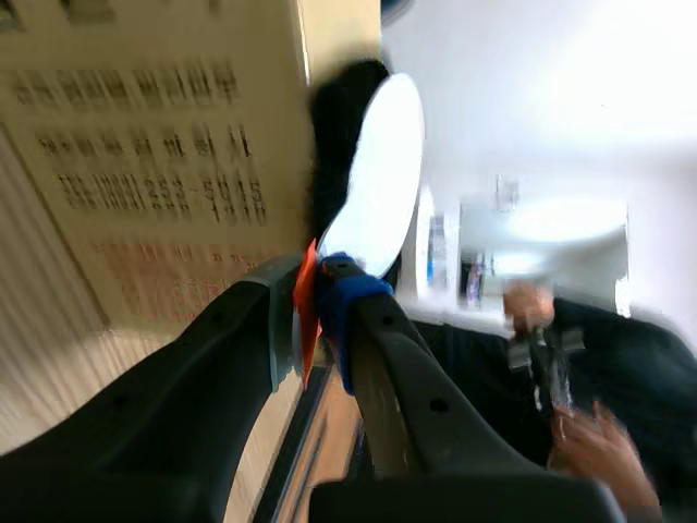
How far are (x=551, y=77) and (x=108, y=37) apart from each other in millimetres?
1776

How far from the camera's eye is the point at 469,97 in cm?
177.8

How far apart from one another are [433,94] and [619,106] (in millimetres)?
734

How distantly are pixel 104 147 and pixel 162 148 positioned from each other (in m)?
0.023

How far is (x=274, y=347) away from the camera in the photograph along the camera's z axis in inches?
3.93

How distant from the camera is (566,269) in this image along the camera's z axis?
2.517m

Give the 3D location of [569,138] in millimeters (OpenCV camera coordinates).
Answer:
(1003, -565, 1984)

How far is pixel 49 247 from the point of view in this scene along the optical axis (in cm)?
14.8

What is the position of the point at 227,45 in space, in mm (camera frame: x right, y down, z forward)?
(-31, -52, 103)

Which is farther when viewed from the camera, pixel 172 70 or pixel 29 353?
pixel 29 353

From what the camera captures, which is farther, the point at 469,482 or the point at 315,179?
the point at 315,179

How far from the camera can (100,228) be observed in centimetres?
15.6

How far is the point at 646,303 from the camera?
2.085 m

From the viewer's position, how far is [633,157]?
2.057 m

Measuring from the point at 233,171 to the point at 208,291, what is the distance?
0.055 metres

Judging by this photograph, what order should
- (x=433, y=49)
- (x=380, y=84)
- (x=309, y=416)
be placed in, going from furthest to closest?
(x=433, y=49) > (x=309, y=416) > (x=380, y=84)

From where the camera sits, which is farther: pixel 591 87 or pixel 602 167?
pixel 602 167

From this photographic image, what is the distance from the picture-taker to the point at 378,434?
7.7cm

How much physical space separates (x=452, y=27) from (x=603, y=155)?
116.6 centimetres

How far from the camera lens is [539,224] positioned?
2445 mm

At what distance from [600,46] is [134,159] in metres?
1.664

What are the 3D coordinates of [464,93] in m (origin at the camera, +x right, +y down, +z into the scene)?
(0.452, -0.688, 1.757)

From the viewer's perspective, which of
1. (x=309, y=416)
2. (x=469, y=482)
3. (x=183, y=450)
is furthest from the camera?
(x=309, y=416)
